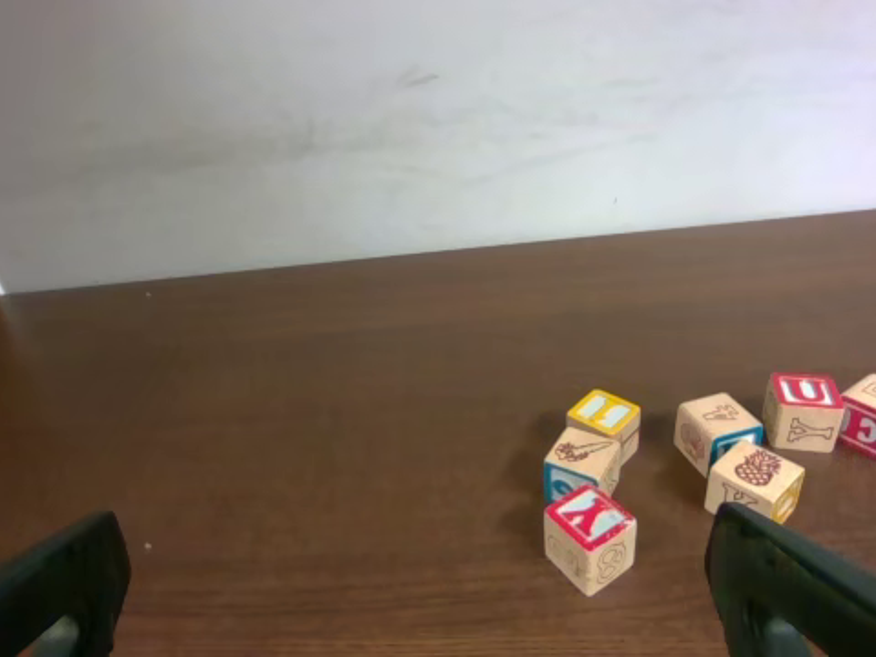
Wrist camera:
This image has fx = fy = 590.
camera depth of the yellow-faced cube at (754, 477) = 28cm
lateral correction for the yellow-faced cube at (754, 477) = right
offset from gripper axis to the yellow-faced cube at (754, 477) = right: 16cm, down: 11cm
